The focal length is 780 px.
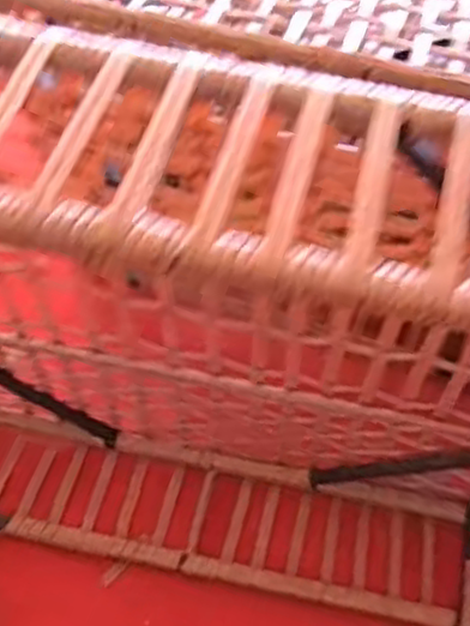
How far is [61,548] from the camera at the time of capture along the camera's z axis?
881 mm

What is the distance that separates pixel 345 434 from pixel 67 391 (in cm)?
29.6

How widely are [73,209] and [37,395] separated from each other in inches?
22.74

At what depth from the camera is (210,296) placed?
25.29 inches

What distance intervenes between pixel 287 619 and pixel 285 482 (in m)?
0.138

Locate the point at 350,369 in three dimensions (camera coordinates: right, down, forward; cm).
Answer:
(10.3, 4.8, 69.2)

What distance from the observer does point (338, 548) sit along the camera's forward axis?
35.48 inches

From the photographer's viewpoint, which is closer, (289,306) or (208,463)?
(289,306)

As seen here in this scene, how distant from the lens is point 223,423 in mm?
870

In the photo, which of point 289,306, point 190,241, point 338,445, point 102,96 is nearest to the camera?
point 190,241

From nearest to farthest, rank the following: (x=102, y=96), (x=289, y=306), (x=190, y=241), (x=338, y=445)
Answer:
(x=190, y=241), (x=102, y=96), (x=289, y=306), (x=338, y=445)

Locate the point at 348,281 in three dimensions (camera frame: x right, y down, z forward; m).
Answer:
(0.051, -0.015, 0.344)

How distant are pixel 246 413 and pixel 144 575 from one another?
0.203 meters

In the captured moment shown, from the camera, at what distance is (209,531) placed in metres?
0.901

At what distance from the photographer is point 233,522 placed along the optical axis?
90.8 centimetres

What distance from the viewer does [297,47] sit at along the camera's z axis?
704 millimetres

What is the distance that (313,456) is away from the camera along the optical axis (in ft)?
2.859

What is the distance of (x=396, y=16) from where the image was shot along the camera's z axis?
732mm

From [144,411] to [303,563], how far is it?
0.239 meters

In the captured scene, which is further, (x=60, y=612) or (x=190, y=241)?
(x=60, y=612)

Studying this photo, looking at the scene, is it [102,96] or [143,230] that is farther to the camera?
[102,96]

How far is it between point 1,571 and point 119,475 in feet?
0.482

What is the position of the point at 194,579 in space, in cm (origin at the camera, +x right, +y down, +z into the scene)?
(-3.8, 27.1, 86.6)
